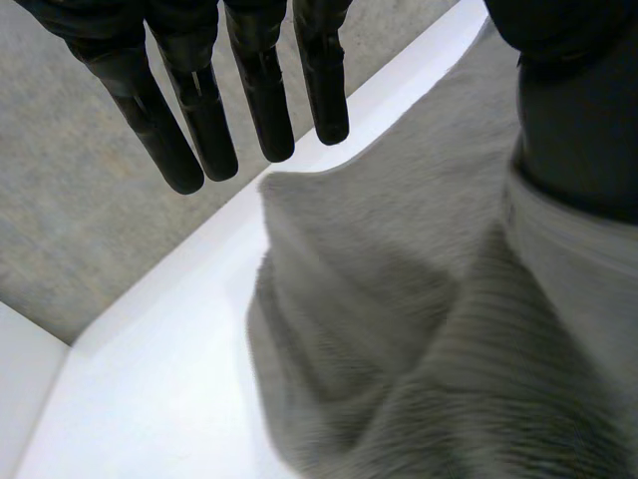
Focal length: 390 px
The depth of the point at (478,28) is 0.50 meters.
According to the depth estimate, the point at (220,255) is 0.46 meters from the camera.
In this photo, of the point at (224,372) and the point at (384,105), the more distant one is the point at (384,105).
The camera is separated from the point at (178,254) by 0.59 meters.
